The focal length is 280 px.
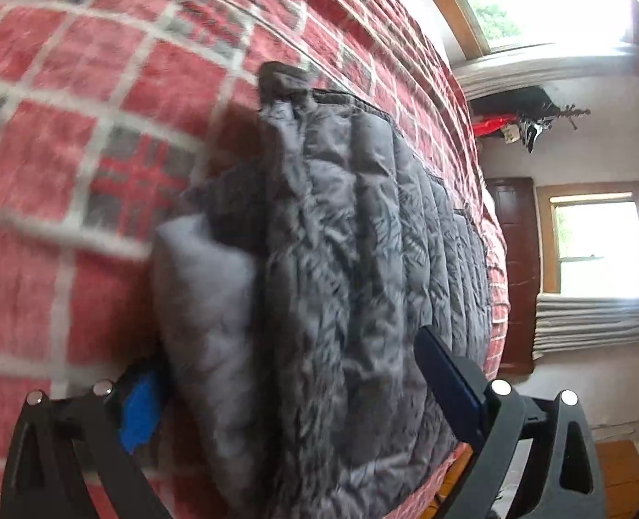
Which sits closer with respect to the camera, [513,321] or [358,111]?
[358,111]

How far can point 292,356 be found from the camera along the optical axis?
8.5 centimetres

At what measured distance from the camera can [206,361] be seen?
0.076 m

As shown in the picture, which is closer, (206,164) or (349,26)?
(206,164)

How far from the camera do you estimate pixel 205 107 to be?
0.368ft

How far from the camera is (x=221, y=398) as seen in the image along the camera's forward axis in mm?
78

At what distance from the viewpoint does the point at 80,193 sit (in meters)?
0.074

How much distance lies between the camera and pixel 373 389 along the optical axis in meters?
0.106

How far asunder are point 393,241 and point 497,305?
0.684 metres

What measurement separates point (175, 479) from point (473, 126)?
2.471 metres

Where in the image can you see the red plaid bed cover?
[48, 135]

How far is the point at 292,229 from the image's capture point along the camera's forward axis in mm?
90

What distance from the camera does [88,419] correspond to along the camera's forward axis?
4.6 cm

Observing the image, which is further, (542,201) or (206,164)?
(542,201)

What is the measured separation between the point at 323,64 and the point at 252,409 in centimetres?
22.2

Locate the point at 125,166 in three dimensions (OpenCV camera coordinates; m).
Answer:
(-0.075, -0.037, 0.087)

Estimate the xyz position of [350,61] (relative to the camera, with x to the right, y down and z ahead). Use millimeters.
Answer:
(30, -175, 204)

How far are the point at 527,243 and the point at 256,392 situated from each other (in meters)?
2.721
